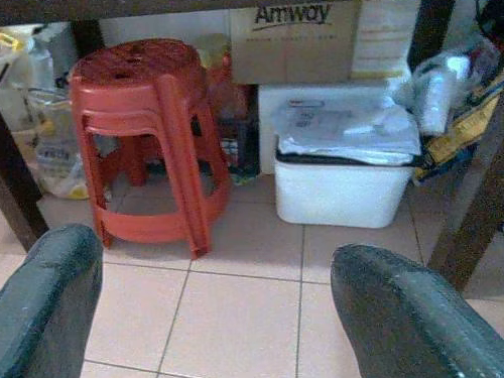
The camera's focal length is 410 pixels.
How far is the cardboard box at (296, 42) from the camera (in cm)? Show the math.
Physical span ≈ 29.5 cm
Opposite edges: (232, 45), (352, 41)
Span in the image = √((352 − 232)² + (45 − 41)²) = 120 px
Distance = focal length × physical span / span in the image = 410 × 29.5 / 120 = 100.8 cm
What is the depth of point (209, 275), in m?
1.022
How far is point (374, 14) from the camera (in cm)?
96.1
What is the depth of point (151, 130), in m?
0.849
